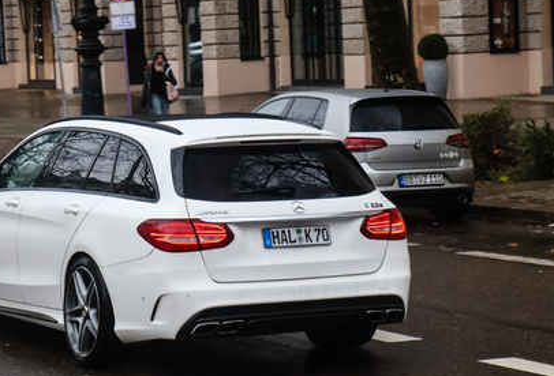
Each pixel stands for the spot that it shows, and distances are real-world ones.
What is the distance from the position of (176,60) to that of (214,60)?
2.78 m

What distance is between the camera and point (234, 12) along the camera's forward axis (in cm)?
3763

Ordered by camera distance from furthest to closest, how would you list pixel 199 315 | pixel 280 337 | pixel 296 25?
1. pixel 296 25
2. pixel 280 337
3. pixel 199 315

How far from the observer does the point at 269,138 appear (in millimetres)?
7266

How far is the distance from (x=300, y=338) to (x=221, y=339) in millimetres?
480

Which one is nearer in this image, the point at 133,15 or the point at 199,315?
the point at 199,315

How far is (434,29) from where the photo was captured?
3342cm

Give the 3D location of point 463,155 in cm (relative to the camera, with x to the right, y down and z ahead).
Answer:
(192, -33, 1420)

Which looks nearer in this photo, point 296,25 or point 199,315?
point 199,315

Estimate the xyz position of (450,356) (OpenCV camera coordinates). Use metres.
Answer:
(0.98, 0.95, 7.74)

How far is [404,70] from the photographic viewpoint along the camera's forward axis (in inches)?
682

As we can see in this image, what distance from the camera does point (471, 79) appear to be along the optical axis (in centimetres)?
3112

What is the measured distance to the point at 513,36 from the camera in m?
32.0

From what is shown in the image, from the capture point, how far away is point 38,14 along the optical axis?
5100 cm

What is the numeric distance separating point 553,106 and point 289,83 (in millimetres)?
11345

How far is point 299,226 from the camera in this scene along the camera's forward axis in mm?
7096

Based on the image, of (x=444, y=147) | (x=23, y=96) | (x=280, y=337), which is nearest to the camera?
(x=280, y=337)

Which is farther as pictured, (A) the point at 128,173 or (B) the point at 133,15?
(B) the point at 133,15

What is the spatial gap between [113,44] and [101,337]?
3651 cm

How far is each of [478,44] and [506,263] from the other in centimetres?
2060

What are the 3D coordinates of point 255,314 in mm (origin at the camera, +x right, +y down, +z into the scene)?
(-107, 638, 6914)

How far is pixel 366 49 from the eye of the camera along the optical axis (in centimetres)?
3356

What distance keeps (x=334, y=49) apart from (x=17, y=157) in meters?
28.3
